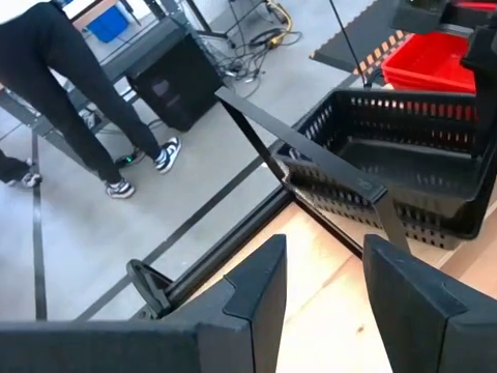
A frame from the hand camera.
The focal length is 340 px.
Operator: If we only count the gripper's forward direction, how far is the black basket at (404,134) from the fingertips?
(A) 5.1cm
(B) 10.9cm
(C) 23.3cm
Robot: (C)
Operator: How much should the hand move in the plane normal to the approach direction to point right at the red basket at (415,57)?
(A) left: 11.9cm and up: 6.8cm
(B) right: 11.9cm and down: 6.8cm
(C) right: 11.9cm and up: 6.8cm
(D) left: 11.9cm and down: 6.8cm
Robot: (C)
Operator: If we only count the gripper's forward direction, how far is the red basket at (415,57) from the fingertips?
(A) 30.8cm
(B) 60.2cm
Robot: (A)
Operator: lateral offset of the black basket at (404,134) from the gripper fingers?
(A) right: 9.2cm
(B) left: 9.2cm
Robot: (A)
